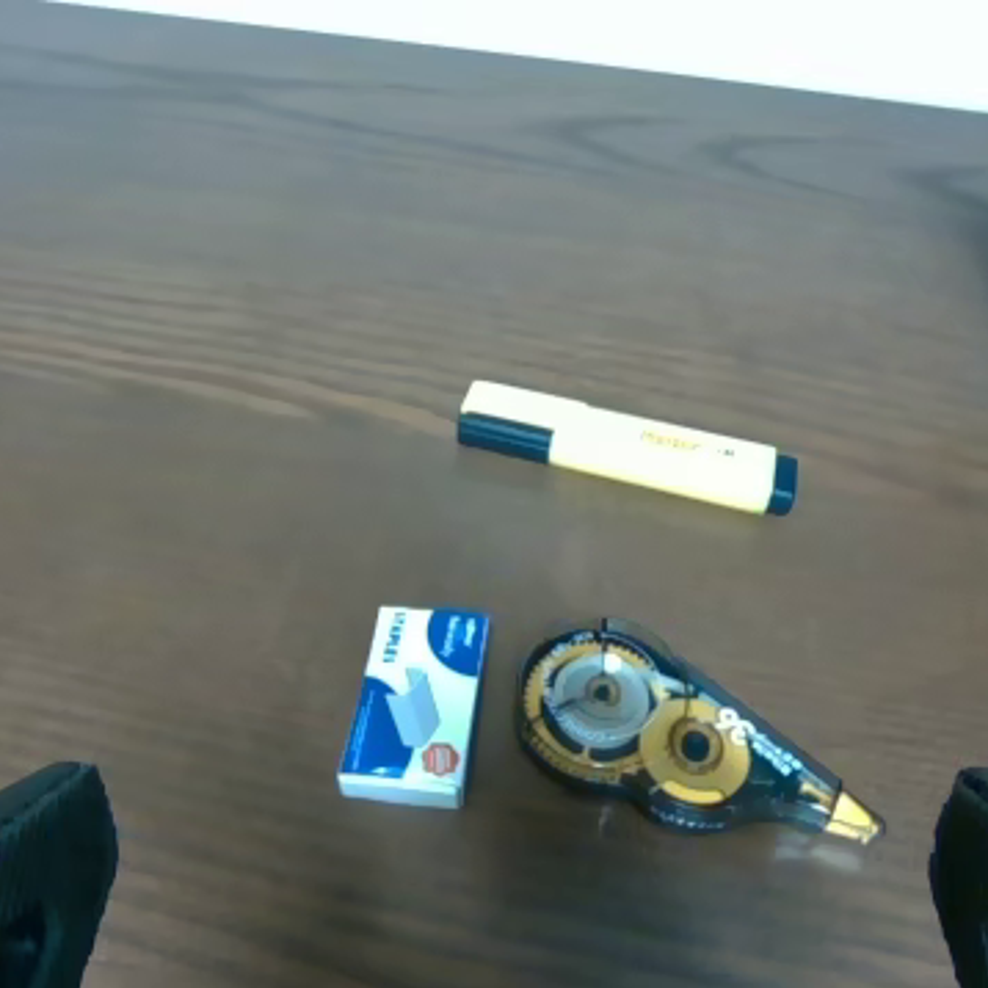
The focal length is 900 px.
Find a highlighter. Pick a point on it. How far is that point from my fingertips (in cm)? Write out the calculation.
Where the fingertips would meet: at (507, 816), depth ≈ 9.5 cm
Highlighter: at (627, 453), depth ≈ 30.5 cm
Forward = object depth − fingertip depth = 30.5 − 9.5 = 21.0 cm
Right of the fingertips ≈ 3.9 cm
Down from the fingertips ≈ -4.9 cm
Straight-line distance = √(forward² + right² + down²) = √(21.0² + 3.9² + (-4.9)²) = 21.9 cm
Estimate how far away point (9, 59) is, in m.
0.508
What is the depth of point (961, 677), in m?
0.264
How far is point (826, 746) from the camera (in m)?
0.246
